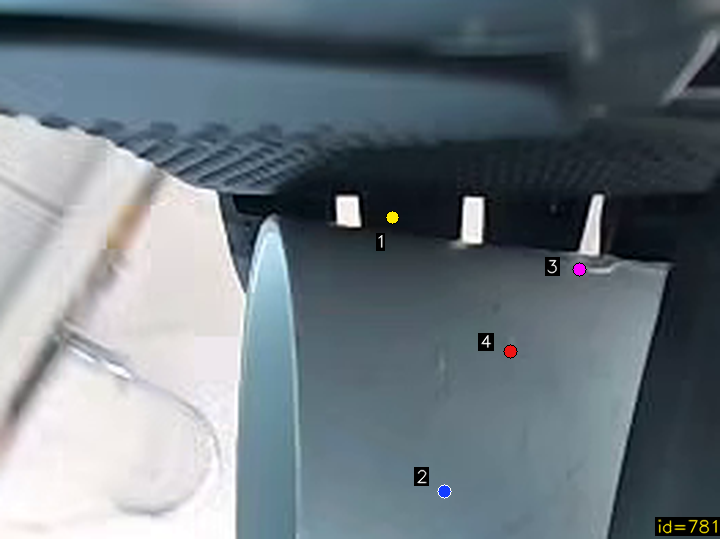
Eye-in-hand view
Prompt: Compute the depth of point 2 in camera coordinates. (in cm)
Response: 8.4 cm.

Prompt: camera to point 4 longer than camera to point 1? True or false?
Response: False.

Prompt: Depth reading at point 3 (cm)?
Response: 10.3 cm.

